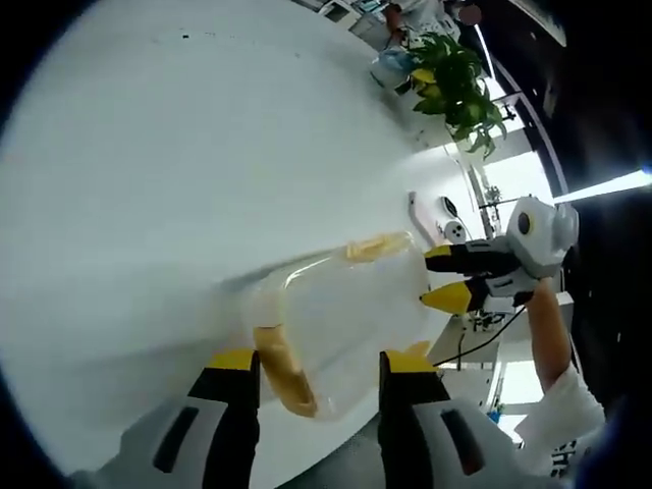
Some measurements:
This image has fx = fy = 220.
Of the yellow latch seen at (285, 371) and the white table seen at (153, 183), the camera is closer to the yellow latch.
Of the surface at (201, 242) and the surface at (489, 167), the camera is closer to the surface at (201, 242).
Of the surface at (448, 318) and the surface at (176, 105), the camera is closer to the surface at (176, 105).
Of the surface at (308, 317) and the surface at (299, 136), the camera is closer to the surface at (308, 317).
The surface at (229, 180) lies at roughly 17.1 cm from the camera.
Taking depth into account, the white table seen at (153, 183) and the yellow latch seen at (285, 371) are 16.5 cm apart.
